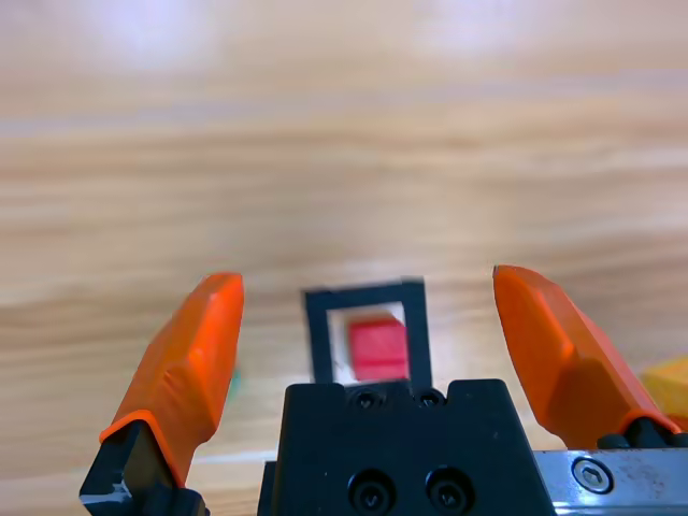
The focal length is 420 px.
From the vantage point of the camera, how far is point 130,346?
349 mm

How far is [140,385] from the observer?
0.303ft

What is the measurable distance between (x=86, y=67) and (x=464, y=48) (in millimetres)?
321

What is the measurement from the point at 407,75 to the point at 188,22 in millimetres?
191

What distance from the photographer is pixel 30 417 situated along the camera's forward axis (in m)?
0.344

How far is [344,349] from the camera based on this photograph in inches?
14.15

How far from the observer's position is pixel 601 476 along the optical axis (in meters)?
0.064

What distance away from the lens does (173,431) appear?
9.2 cm

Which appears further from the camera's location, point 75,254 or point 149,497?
point 75,254

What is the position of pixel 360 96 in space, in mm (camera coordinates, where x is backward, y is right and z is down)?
(-360, 15, -141)

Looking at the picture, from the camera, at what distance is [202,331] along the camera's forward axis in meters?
0.107

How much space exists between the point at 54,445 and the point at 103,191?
0.701ft

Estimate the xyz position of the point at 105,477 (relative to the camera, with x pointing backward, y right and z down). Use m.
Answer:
(-0.073, -0.041, 0.038)

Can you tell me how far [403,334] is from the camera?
0.354 metres

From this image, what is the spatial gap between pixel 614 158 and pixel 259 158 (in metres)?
0.312

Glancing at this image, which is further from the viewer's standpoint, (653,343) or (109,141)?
(653,343)

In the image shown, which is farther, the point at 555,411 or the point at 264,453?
the point at 264,453

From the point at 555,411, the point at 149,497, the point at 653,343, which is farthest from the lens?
the point at 653,343

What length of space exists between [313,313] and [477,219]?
0.163 meters

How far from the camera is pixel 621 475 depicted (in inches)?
2.47

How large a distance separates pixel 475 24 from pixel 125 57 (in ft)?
0.985

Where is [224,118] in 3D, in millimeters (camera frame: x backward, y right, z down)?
(-354, -100, -120)

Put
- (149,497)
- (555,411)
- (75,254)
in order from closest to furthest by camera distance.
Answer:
(149,497)
(555,411)
(75,254)
